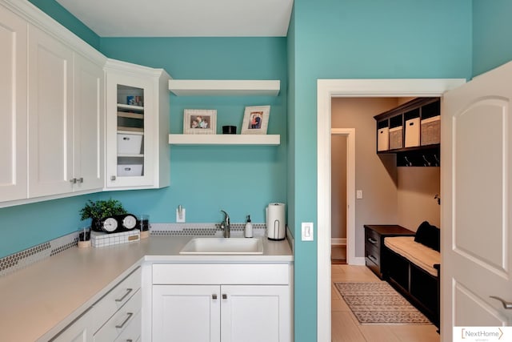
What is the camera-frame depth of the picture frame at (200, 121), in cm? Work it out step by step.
Edge pixels: (182, 121), (216, 121)
Physical size parallel to the image plane ≈ 28.3 cm
Size in pixels = 216 - 182 = 34 px
Focal length ≈ 290 px
Depth = focal length · physical size / size in pixels = 290 · 28.3 / 34 = 241.4 cm
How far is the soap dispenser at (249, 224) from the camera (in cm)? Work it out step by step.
Edge pixels: (248, 214), (248, 237)
Physical size parallel to the image plane ≈ 18.9 cm
Size in pixels = 237 - 214 = 23 px
Depth = focal length · physical size / size in pixels = 290 · 18.9 / 23 = 238.3 cm
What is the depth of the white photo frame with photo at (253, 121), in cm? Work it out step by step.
Edge pixels: (242, 119), (269, 119)
Physical size parallel to the image plane ≈ 21.6 cm
Size in pixels = 269 - 242 = 27 px
Depth = focal length · physical size / size in pixels = 290 · 21.6 / 27 = 232.0 cm
